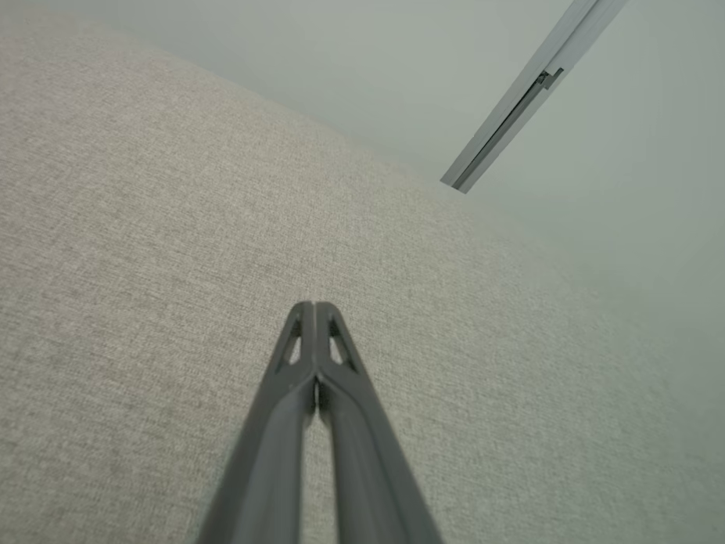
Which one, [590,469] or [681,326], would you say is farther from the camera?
[681,326]

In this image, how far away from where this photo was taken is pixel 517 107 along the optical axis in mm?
697

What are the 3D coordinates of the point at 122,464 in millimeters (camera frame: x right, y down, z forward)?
(-77, 62, 113)

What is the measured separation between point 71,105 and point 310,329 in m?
0.234

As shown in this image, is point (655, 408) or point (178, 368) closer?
point (178, 368)

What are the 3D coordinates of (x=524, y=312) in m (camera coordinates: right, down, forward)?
(0.118, 0.030, 0.292)

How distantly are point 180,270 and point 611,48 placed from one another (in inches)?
29.35

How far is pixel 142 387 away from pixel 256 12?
61.7cm

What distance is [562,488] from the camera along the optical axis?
7.73 inches

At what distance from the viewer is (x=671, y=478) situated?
0.814 feet

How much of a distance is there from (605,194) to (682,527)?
69.3cm

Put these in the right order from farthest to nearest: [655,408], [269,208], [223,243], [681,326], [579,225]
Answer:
[579,225] → [681,326] → [655,408] → [269,208] → [223,243]

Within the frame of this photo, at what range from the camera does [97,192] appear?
17.7 cm

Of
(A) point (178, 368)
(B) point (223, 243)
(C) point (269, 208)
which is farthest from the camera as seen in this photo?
(C) point (269, 208)

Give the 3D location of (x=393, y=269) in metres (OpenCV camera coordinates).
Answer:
(0.019, -0.001, 0.251)

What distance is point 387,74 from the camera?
0.633 metres

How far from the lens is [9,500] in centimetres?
9.4

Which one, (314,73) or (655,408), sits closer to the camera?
(655,408)

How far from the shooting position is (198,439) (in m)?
0.128

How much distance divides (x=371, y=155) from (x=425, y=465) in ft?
0.954

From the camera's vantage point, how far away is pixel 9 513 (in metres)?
0.092

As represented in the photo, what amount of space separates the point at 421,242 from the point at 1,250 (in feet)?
0.805

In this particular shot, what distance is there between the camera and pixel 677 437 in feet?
0.935
